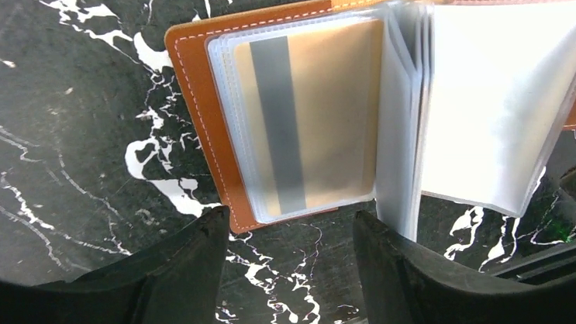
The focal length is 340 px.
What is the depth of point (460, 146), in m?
0.140
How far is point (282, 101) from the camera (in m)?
0.133
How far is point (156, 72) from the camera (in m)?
0.122
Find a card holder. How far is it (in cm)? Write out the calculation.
Position in the image: (340, 102)
Endpoints: (191, 111), (567, 115)
Size in the image = √((567 - 191)² + (115 - 111)²) = 376 px
True size ≈ 14.3 cm
Distance from the camera = focal length · true size / size in the image = 340 · 14.3 / 376 = 12.9 cm
